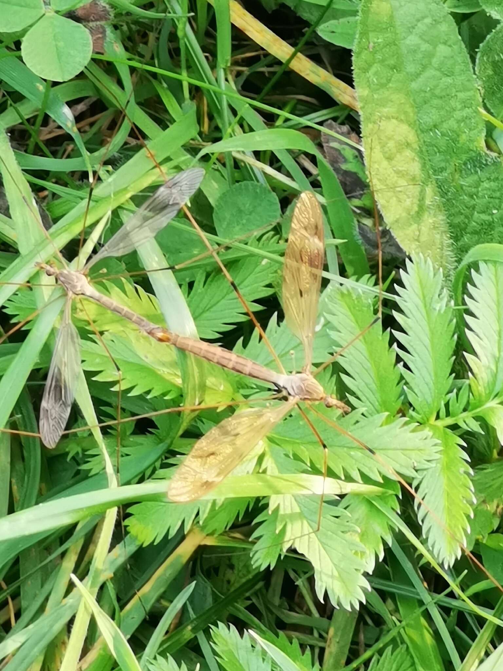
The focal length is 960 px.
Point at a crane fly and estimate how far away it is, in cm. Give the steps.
Position in the image: (296, 387)
Endpoints: (192, 500), (320, 210)
Size in pixels = sqrt((320 - 192)^2 + (500 - 210)^2) = 317 px
Real size: about 3.6 cm
Distance from the camera = focal length * real size / size in pixels = 960 * 3.6 / 317 = 10.9 cm
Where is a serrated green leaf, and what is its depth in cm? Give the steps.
Position in the image: (355, 457)
Endpoints: (269, 434), (437, 454)
Size in pixels = sqrt((437 - 269)^2 + (454 - 434)^2) = 169 px
Real size: about 1.9 cm
Distance from the camera = focal length * real size / size in pixels = 960 * 1.9 / 169 = 10.8 cm
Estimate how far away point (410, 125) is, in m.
0.115
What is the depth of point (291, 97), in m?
0.131
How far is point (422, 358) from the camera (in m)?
0.106
